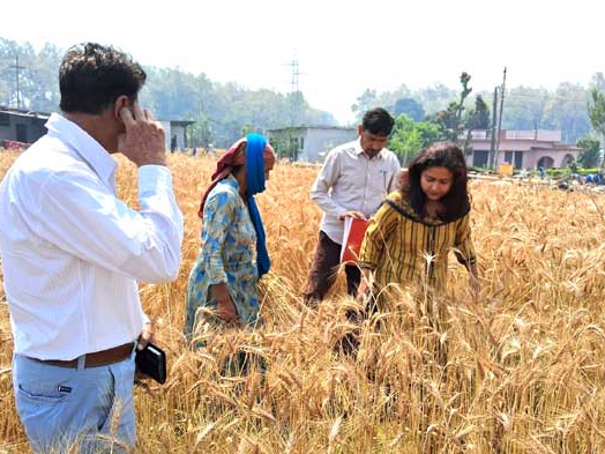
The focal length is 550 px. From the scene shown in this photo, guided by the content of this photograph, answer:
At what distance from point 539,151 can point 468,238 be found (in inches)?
2499

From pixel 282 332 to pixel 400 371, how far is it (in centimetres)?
56

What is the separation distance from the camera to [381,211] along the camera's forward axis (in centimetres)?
280

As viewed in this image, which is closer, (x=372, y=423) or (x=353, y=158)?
(x=372, y=423)

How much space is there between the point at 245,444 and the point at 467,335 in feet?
3.73

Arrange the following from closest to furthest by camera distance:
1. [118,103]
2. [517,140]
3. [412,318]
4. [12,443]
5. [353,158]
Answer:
[118,103] → [12,443] → [412,318] → [353,158] → [517,140]

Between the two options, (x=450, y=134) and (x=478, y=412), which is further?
(x=450, y=134)

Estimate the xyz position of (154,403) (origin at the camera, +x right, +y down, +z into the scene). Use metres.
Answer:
(-0.57, 0.68, 2.12)

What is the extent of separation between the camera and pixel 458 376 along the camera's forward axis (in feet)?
7.17

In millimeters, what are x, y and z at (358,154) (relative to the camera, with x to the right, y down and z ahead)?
(410, -533, 4063)

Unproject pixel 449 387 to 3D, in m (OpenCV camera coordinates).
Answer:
(0.54, 0.59, 2.05)

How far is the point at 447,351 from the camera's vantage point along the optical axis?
2285 millimetres

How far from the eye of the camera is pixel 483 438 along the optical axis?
181cm

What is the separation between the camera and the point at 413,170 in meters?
2.78

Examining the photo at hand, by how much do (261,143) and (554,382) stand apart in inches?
61.4

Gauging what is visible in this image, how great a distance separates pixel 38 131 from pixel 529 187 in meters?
39.6

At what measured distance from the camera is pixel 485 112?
69.4m

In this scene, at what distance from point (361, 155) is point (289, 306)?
1.56 meters

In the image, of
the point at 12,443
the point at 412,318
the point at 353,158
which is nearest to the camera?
the point at 12,443

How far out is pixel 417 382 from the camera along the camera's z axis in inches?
78.4

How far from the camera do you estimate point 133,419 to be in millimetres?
1639

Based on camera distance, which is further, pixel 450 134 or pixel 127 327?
pixel 450 134

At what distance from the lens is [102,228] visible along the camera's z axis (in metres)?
1.28
